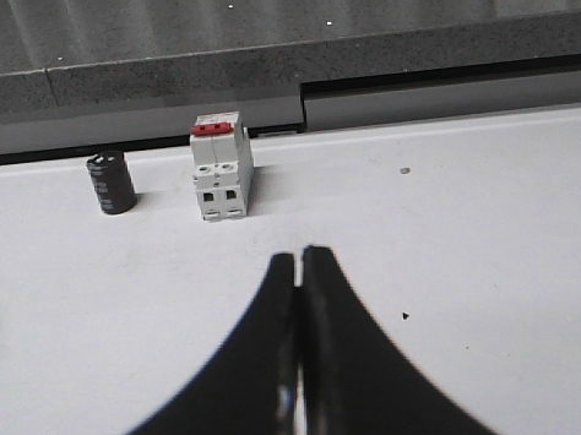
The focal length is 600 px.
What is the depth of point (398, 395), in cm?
6.8
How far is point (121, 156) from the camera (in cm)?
49.9
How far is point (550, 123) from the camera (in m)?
0.55
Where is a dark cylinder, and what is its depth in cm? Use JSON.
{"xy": [112, 181], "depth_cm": 49.0}
